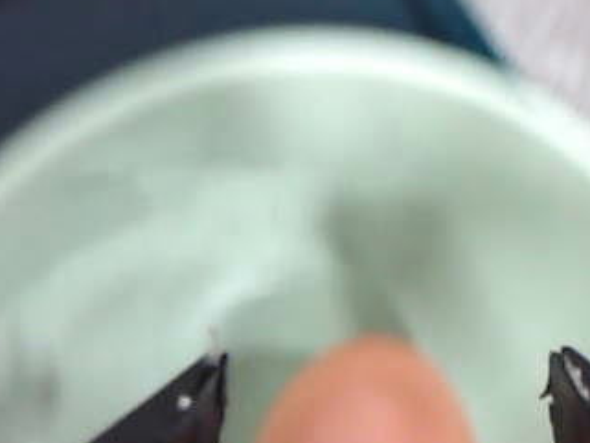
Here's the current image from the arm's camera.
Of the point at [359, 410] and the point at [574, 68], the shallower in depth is the point at [359, 410].
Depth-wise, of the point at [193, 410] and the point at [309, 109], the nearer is the point at [193, 410].
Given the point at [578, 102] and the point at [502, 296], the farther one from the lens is the point at [578, 102].
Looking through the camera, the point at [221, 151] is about 145 mm away.
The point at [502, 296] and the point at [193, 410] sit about 76 mm from each other.
